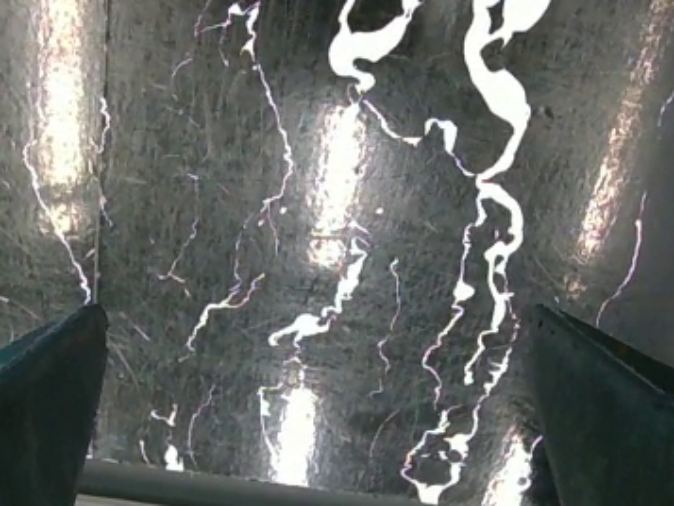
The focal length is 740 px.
**Question:** I'm trying to tell which is farther from the camera, the spot at pixel x=91, y=348 or the spot at pixel x=267, y=57.
**Answer:** The spot at pixel x=267, y=57

**Question:** Is the camera closer to the spot at pixel x=404, y=225 than to the spot at pixel x=93, y=363? Yes or no?
**Answer:** No

**Question:** How long would a straight line from the spot at pixel x=267, y=57 to the spot at pixel x=278, y=244 be?
**Answer:** 6.4 cm

**Question:** What's the z-distance of the spot at pixel x=295, y=342 from the camera?
**Answer:** 27.1 cm

**Question:** Give the 3D distance separating the spot at pixel x=404, y=225 and the spot at pixel x=374, y=244.
**Answer:** 1.2 cm

**Question:** The spot at pixel x=278, y=244 closer than 10 cm to the lens? Yes or no?
**Answer:** No

**Question:** What's the distance from my viewpoint to the spot at pixel x=374, y=244?
**Answer:** 25.2 cm

**Question:** Not the pixel distance, the real one: how far is the spot at pixel x=295, y=342 from the spot at pixel x=93, y=363?
**Answer:** 13.5 cm

